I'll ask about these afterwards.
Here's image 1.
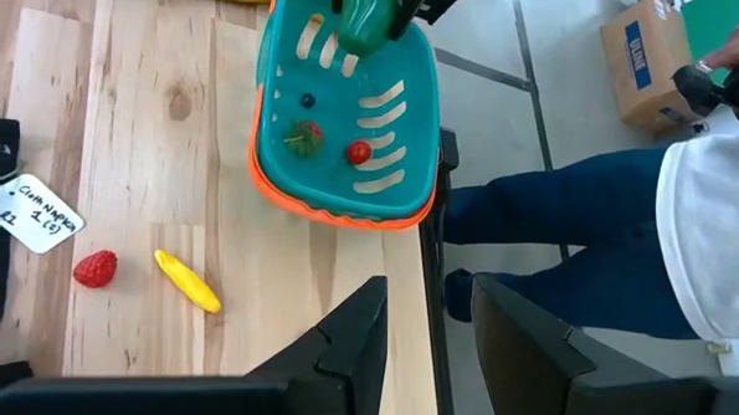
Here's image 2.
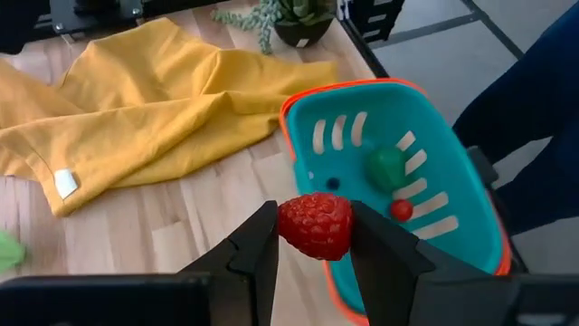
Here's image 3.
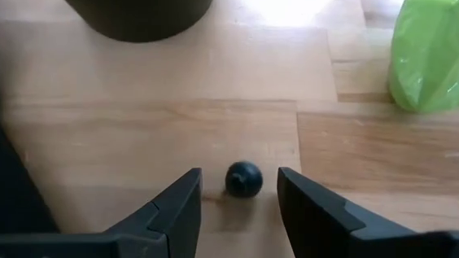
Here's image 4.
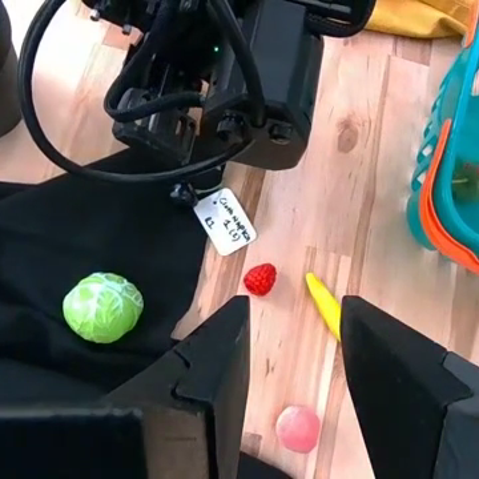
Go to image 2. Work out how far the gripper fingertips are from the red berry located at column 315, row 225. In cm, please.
1.4 cm
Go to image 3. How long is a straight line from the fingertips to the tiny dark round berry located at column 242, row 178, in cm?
0.5 cm
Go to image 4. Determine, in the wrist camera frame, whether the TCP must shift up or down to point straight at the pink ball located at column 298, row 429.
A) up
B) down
B
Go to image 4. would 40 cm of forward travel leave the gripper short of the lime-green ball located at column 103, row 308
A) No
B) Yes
A
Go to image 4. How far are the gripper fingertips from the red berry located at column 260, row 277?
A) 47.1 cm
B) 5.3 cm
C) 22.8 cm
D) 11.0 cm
C
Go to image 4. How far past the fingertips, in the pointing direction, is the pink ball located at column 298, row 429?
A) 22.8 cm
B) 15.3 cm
B
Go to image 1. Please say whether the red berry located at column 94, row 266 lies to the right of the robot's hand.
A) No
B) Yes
A
